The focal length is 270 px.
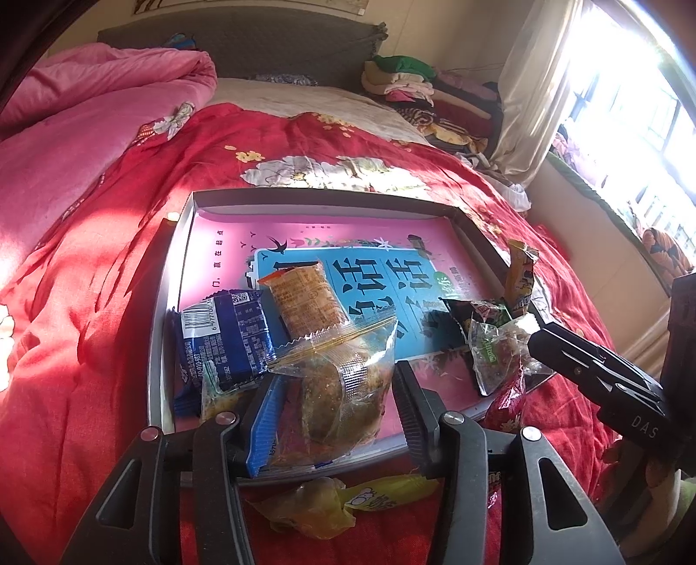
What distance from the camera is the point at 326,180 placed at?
32.9 centimetres

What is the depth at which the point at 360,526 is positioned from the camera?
108 millimetres

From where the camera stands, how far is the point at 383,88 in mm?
1273

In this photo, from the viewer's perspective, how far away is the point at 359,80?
1.468 m

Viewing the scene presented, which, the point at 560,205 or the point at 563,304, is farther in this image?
the point at 560,205

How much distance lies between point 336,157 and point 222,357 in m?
0.383

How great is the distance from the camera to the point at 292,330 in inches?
6.06

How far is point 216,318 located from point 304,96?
111.7 cm

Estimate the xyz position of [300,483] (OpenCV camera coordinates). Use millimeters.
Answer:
(-19, 86, 101)

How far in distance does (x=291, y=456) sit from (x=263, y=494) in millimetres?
36

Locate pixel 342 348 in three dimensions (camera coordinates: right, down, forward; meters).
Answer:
(0.000, 0.022, 0.112)

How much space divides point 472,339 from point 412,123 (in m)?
1.561

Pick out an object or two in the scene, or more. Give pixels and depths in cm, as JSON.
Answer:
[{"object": "grey tray", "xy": [182, 244], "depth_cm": 18.1}, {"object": "yellow packet", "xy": [348, 500], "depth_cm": 8.4}, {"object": "orange packet", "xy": [304, 300], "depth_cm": 16.4}, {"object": "dark blue packet", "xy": [226, 334], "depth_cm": 13.6}, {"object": "brown cake", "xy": [344, 382], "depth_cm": 10.3}]

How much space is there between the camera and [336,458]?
10.7 cm

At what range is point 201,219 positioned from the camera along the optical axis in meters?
0.211

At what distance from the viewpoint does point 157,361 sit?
0.376ft

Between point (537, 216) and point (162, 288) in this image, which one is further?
point (537, 216)
